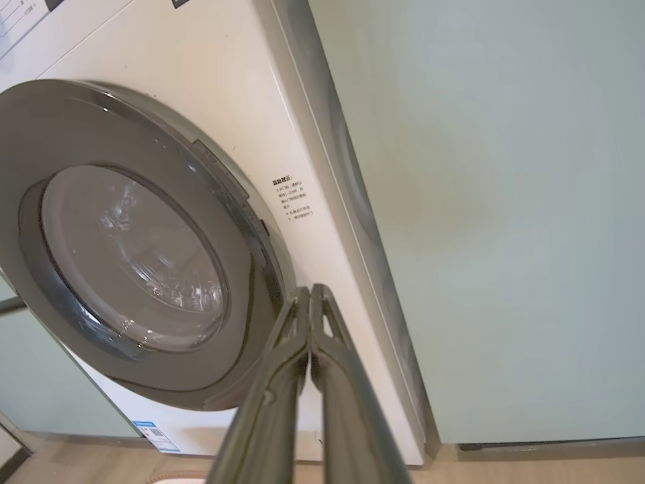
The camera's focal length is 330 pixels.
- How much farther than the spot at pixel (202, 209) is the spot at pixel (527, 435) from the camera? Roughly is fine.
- My estimate is 117 mm.
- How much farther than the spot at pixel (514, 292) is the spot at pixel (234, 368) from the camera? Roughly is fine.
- My estimate is 94 mm.
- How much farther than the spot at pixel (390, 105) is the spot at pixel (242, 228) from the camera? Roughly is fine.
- My estimate is 44 mm.
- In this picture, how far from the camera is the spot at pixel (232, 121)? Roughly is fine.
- The camera is 315 mm from the spot at pixel (232, 121).
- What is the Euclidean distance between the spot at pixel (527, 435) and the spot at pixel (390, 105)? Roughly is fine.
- Estimated: 478 mm.
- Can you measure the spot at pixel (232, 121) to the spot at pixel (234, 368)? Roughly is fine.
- They're about 323 mm apart.
